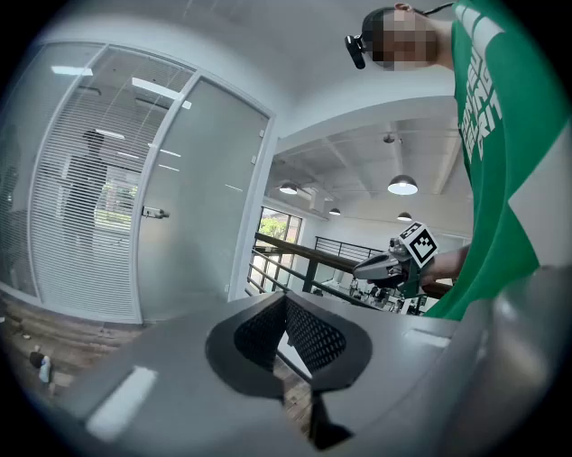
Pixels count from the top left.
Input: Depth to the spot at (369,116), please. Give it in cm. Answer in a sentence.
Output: The camera is 80.2 centimeters from the spot at (369,116).
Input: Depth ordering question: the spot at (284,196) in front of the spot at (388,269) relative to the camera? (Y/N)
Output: N.
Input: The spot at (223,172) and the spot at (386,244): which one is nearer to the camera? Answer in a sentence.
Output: The spot at (223,172) is closest.
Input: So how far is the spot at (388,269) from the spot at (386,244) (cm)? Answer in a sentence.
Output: My estimate is 538.0 centimeters.
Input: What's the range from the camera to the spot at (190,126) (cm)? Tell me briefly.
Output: About 78.6 centimeters from the camera.
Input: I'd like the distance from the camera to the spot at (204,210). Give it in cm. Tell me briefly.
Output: Somewhere near 100.3 centimeters.
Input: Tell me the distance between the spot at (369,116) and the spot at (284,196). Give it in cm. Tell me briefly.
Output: ~391.2 centimeters
